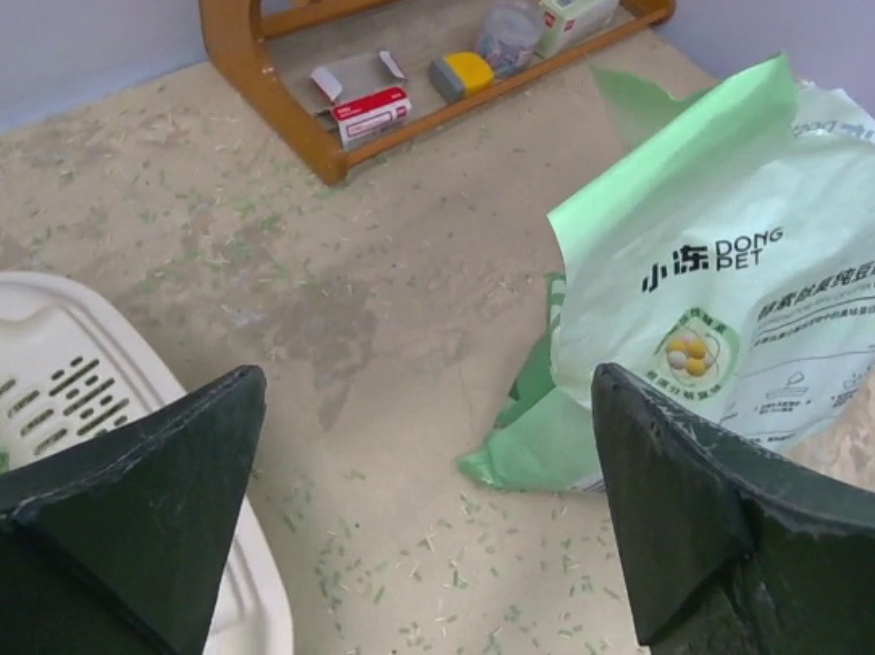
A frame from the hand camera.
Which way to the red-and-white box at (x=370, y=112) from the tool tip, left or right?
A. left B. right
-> A
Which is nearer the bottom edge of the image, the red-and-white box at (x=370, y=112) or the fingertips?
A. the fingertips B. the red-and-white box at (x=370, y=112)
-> A
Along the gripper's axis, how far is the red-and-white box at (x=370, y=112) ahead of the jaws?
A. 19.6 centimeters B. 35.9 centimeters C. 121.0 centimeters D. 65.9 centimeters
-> B
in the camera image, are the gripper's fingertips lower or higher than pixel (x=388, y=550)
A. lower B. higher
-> B
